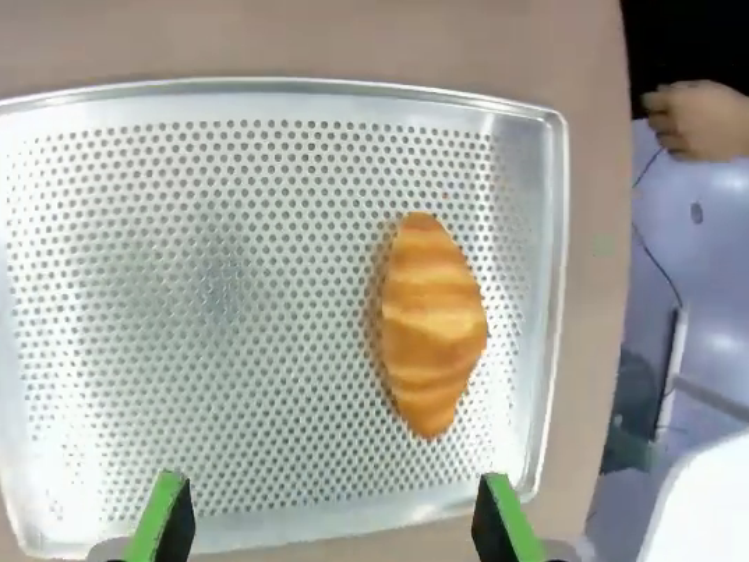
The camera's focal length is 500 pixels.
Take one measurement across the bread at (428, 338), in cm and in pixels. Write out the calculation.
Real size ≈ 13.7 cm
Opposite edges: (420, 435), (438, 221)
Apparent size = sqrt((438 - 420)^2 + (435 - 221)^2) = 215 px
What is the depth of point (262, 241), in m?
0.298
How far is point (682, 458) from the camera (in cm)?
47.3
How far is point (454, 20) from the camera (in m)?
0.290
